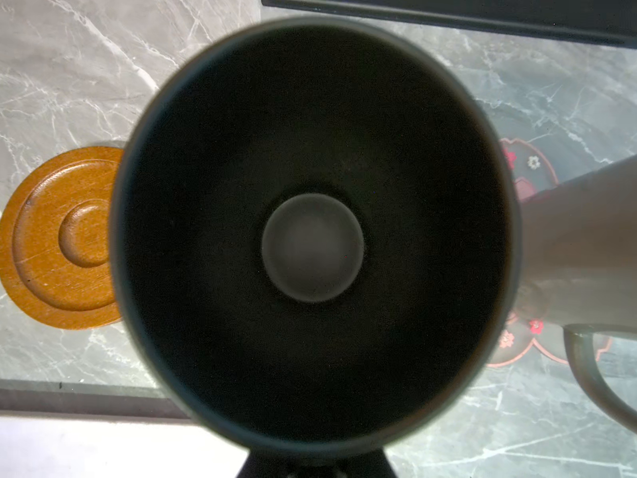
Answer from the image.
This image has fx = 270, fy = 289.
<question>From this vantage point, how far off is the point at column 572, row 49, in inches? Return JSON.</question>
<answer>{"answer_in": 8.6}</answer>
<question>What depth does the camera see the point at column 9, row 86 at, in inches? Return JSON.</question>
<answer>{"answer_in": 7.4}</answer>
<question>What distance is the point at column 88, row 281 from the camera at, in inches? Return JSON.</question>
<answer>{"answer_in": 6.5}</answer>
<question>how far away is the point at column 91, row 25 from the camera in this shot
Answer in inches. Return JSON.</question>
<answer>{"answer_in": 7.8}</answer>
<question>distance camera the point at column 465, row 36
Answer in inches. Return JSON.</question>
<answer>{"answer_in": 8.5}</answer>
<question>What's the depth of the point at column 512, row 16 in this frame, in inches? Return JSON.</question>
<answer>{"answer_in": 8.2}</answer>
